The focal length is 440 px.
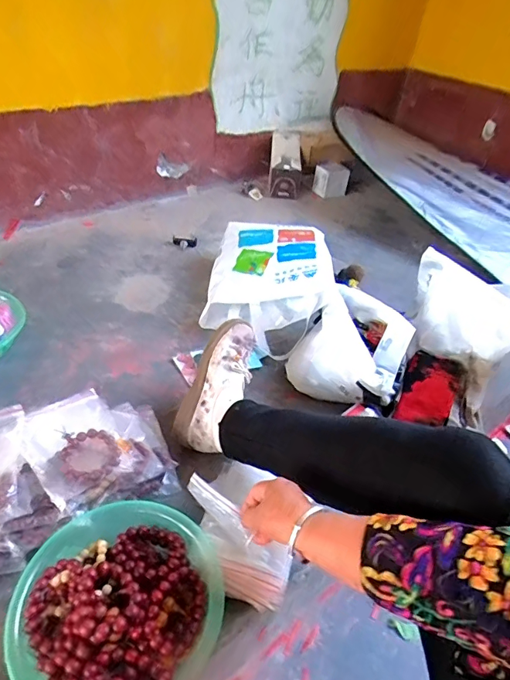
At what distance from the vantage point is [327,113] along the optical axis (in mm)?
1955

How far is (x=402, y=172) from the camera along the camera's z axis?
1.459 m

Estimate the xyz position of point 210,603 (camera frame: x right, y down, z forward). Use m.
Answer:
(-0.054, 0.322, 0.542)

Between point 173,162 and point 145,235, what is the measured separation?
0.355 meters

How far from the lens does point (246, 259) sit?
41.95 inches

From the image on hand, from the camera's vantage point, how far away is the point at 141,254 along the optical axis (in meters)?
1.280

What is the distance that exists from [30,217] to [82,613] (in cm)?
114.3

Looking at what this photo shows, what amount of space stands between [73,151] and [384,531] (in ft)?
4.400

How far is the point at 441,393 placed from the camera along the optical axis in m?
0.849

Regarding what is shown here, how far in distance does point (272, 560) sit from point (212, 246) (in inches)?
37.41

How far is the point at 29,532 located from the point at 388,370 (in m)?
0.641

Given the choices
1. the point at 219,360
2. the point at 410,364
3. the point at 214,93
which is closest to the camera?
the point at 219,360

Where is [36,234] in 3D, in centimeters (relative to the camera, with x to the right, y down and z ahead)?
(-64.0, -30.9, 129.7)

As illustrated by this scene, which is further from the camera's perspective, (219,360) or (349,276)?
(349,276)

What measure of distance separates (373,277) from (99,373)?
80.1 centimetres

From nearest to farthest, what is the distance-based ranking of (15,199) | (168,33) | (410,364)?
(410,364) → (15,199) → (168,33)

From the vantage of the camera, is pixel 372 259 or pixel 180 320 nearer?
pixel 180 320

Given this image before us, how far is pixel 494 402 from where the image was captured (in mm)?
1029

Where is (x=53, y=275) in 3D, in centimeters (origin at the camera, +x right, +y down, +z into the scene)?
(-51.7, -16.6, 113.6)

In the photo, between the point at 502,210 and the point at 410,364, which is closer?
the point at 410,364

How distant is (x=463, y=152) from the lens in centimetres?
195.1

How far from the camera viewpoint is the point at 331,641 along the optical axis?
0.726 m

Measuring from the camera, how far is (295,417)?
2.161 feet
